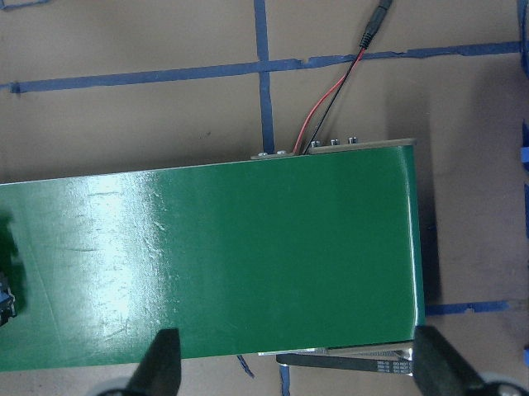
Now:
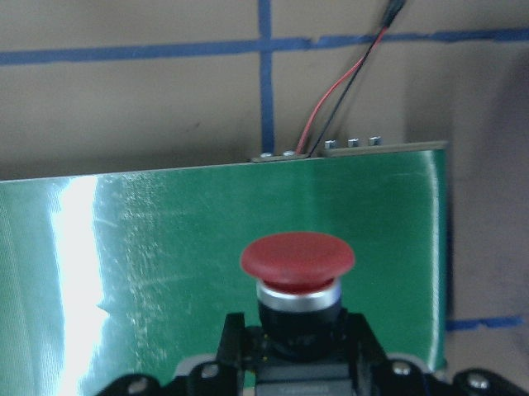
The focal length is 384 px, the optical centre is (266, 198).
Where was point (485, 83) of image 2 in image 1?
[456, 91]
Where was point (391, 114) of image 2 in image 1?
[374, 120]
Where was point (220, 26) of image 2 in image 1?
[225, 53]
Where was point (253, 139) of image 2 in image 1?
[256, 144]
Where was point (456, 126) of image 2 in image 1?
[433, 129]
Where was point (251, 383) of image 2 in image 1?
on the gripper
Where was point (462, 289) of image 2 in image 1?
[448, 275]
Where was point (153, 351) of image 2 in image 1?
[170, 322]
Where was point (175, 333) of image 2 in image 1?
[189, 306]
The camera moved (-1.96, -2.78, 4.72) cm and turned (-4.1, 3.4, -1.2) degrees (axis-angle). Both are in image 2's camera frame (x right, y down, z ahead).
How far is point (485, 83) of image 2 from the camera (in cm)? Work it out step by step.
In image 1: (456, 91)
Lens distortion: small
Corrected for the turn = (456, 91) rotated by (4.1, -3.4, 1.2) degrees = (435, 68)
Parallax in x = 435 - 485 = -50 px
Pixels from centre = 435 - 266 = 169 px
Depth = (focal length · move right - pixels from centre · move ahead) / parallax = (384 · (-1.96) - 169 · 4.72) / (-50) = (-752.64 - 797.68) / (-50) = -1550.32 / (-50) = 31.0 cm
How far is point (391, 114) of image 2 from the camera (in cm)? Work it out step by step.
In image 1: (374, 120)
Lens distortion: small
Corrected for the turn = (374, 120) rotated by (4.1, -3.4, 1.2) degrees = (353, 94)
Parallax in x = 353 - 391 = -38 px
Pixels from centre = 353 - 266 = 87 px
Depth = (focal length · move right - pixels from centre · move ahead) / parallax = (384 · (-1.96) - 87 · 4.72) / (-38) = (-752.64 - 410.64) / (-38) = -1163.28 / (-38) = 30.6 cm
